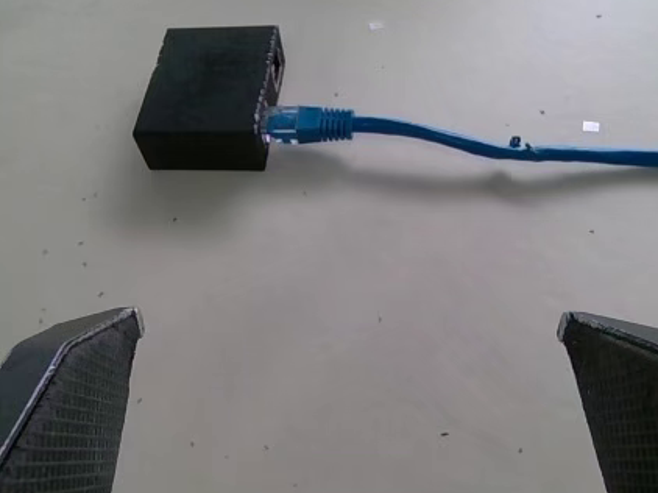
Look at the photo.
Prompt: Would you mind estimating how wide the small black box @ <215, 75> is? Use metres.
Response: 0.048 metres

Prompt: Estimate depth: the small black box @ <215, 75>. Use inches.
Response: 8.8 inches

